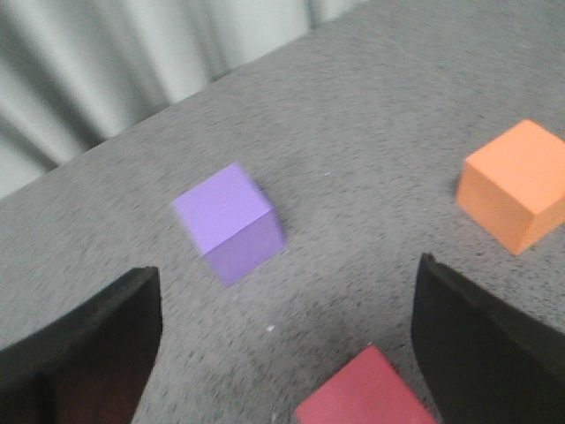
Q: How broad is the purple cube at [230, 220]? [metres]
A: 0.062 metres
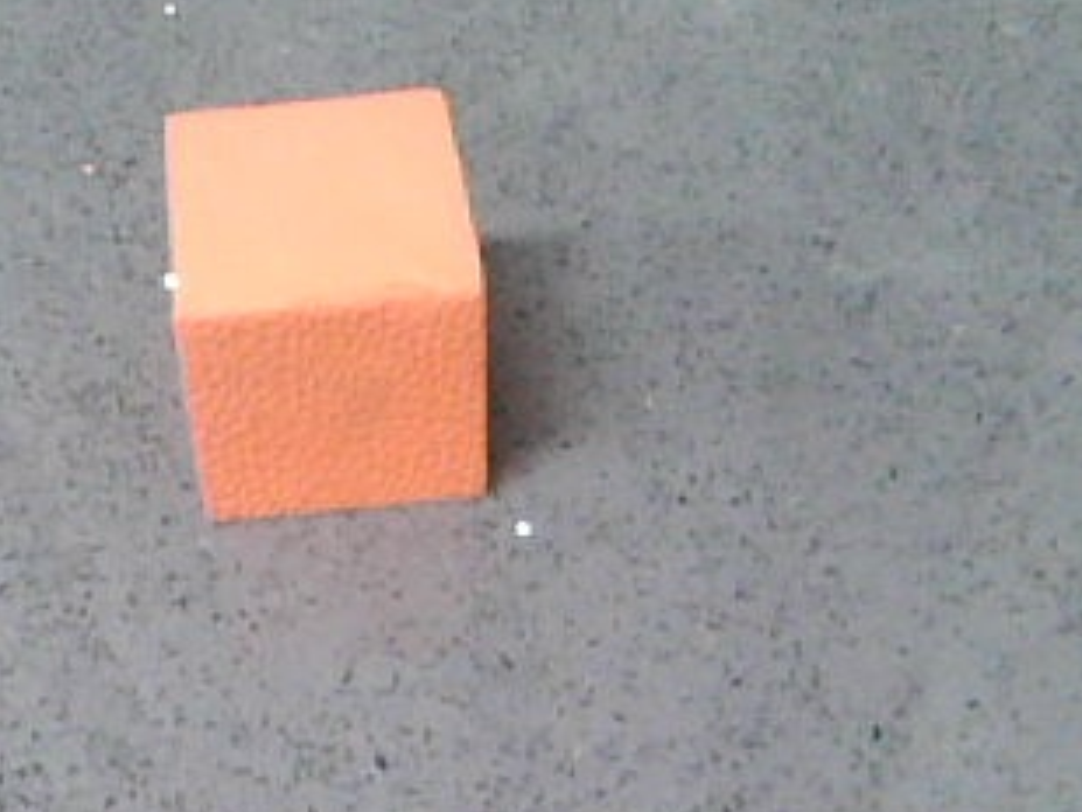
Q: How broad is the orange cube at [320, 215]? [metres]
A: 0.058 metres
